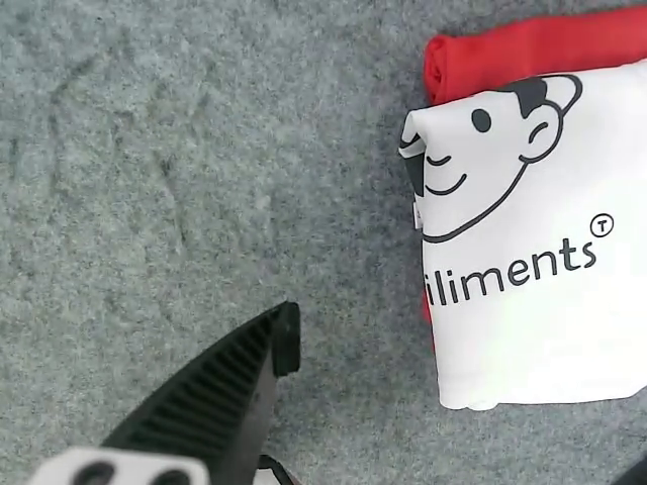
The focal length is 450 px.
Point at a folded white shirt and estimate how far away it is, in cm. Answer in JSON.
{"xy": [526, 253], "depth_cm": 22.3}
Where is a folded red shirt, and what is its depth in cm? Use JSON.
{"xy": [506, 51], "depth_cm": 22.5}
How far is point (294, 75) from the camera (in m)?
0.242
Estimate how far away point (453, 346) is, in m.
0.235
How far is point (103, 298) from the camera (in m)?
0.253
